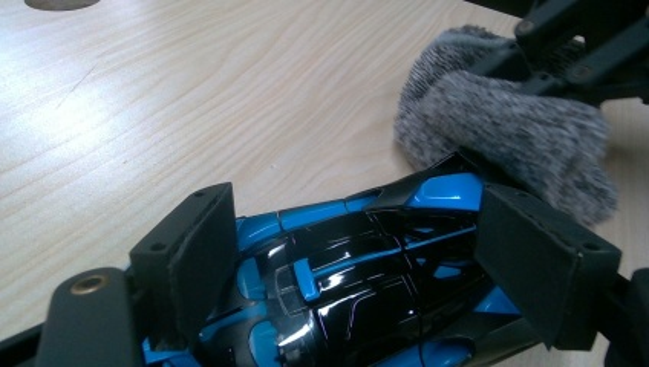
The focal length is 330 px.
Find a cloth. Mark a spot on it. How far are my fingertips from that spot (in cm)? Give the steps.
Where the fingertips would meet: pixel (353, 205), depth ≈ 11.4 cm
Cloth: pixel (505, 130), depth ≈ 12.1 cm
Forward = object depth - fingertip depth = 12.1 - 11.4 = 0.7 cm
Right of the fingertips ≈ 5.7 cm
Down from the fingertips ≈ -2.7 cm
Total distance = √(forward² + right² + down²) = √(0.7² + 5.7² + (-2.7)²) = 6.3 cm
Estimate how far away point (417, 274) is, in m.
0.091
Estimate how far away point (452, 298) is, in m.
0.091
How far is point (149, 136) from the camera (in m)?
0.165
